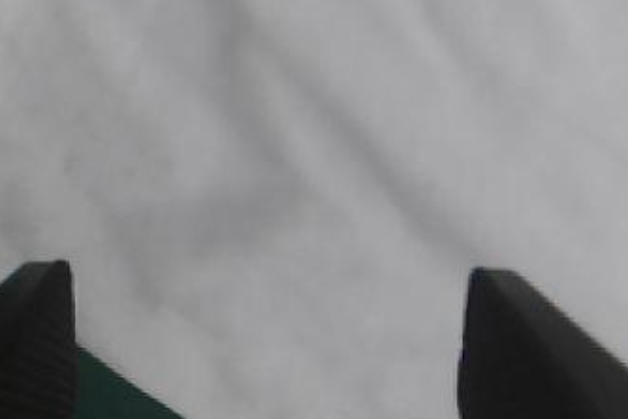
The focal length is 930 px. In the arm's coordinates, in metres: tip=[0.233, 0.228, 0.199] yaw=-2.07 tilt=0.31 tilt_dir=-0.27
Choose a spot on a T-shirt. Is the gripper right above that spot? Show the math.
T-shirt: at (373, 0)
Going straight down, the gripper lands at: (293, 187)
Error right in the image ≈ 0.019 m
Error up in the image ≈ 0.047 m
Image right, in the arm's axes = (cos(yaw), sin(yaw)) = (cos(-2.07), sin(-2.07)) = (-0.479, -0.878)
Image up, in the arm's axes = (-sin(yaw), cos(yaw)) = (0.878, -0.479)
Move = error right × image right + error up × image up = 0.019 × (-0.479, -0.878) + 0.047 × (0.878, -0.479) = (0.032, -0.039) m
New position = tip + move = (0.233, 0.228) + (0.032, -0.039) = (0.265, 0.189) m
Distance to move = √(0.032² + (-0.039)²) = 0.050 m
Lined up (within 0.02 m)? 0.050 ≥ 0.02, so no
